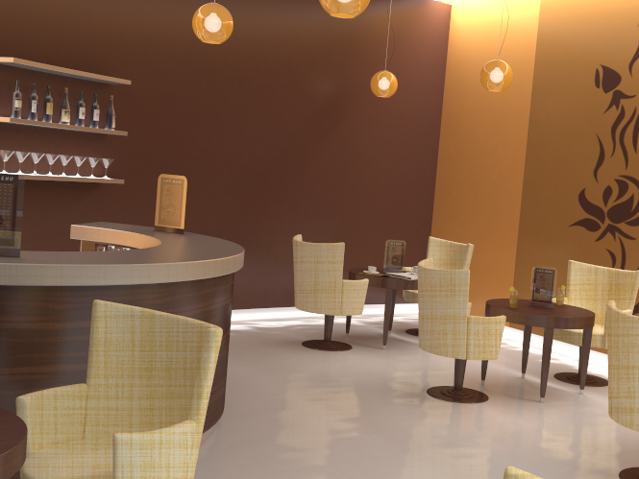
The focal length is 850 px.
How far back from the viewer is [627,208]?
797 cm

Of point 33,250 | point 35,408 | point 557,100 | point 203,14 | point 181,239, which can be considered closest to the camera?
point 35,408

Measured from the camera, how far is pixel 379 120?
32.6ft

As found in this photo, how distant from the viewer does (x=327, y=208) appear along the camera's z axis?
31.7 feet

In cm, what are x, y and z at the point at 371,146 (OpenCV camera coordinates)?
(61, -109, 991)

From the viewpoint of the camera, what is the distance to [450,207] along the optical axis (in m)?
10.2

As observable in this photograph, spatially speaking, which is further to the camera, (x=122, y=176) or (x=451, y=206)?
(x=451, y=206)

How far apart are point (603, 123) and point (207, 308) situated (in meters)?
5.11

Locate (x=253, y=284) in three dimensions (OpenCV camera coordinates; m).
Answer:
(-0.71, 0.48, 9.18)

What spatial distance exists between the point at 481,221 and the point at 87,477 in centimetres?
723

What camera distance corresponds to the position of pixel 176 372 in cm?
351

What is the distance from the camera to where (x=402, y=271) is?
849cm

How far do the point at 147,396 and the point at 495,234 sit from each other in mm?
6589

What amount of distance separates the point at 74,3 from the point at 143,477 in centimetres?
528

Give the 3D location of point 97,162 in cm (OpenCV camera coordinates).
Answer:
(-191, -66, 744)

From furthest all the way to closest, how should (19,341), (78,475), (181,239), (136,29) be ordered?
(136,29) > (181,239) > (19,341) > (78,475)

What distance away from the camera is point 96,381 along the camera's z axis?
356 cm

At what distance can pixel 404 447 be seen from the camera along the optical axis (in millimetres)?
5175

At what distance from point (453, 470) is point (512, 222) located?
4.92 meters

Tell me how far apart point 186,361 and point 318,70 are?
640cm

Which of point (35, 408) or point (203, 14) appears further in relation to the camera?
point (203, 14)

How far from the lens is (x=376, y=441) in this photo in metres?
5.27

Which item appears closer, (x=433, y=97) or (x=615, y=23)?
(x=615, y=23)
